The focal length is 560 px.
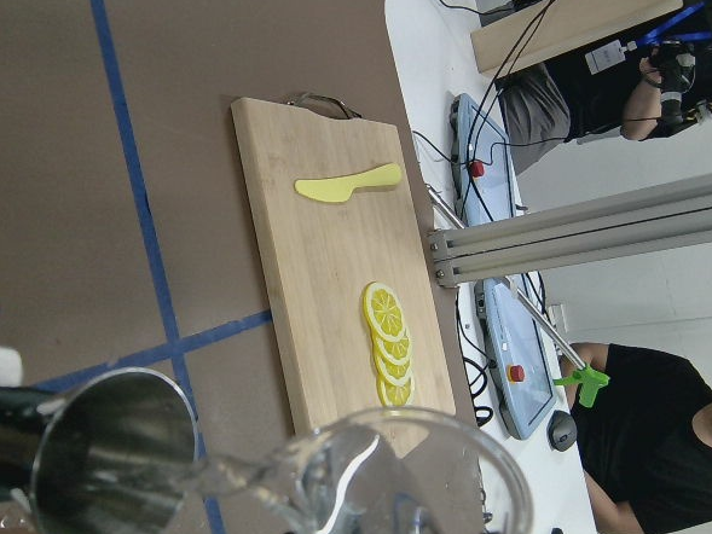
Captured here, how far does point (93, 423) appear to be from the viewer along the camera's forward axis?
16.4 centimetres

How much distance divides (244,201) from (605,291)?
2.285 meters

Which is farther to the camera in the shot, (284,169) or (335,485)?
(284,169)

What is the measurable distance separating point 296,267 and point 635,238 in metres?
0.332

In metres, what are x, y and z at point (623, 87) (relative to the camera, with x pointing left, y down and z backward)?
(-0.686, -0.462, -1.436)

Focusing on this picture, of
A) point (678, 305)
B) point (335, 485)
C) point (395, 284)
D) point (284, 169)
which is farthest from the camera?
point (678, 305)

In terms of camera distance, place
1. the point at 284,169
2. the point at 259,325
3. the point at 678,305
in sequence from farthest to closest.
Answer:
the point at 678,305 > the point at 284,169 > the point at 259,325

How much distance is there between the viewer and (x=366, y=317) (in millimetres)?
508

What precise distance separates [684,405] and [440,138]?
44.16 inches

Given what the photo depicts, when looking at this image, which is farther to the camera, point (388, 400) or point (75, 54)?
point (388, 400)

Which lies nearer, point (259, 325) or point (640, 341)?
point (259, 325)

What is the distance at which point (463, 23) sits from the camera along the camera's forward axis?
1.209 meters

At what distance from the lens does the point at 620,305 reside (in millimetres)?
2378

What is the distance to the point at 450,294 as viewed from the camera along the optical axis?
0.676m

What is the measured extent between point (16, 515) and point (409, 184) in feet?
1.597

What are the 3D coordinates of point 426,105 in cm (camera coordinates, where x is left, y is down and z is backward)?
(-12.3, -28.4, -98.1)

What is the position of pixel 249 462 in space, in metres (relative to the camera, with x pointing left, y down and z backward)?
(0.073, 0.134, -0.384)

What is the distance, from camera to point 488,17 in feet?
4.900

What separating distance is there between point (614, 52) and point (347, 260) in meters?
1.225

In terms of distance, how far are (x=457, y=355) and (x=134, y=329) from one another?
43.0 centimetres

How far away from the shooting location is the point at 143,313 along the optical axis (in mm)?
350

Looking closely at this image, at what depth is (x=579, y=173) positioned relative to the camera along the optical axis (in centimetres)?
238.1

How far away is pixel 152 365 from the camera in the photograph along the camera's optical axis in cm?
34.9
